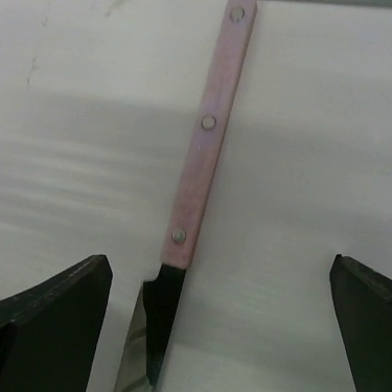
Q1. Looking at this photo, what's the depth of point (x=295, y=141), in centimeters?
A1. 15.9 centimeters

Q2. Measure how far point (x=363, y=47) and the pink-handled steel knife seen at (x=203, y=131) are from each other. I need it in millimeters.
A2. 70 millimeters

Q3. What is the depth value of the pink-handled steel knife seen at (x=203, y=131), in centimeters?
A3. 17.1 centimeters

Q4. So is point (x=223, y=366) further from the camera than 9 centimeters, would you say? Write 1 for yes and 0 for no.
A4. 1

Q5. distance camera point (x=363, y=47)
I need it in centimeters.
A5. 15.7 centimeters

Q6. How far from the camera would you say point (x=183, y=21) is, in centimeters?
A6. 18.1 centimeters

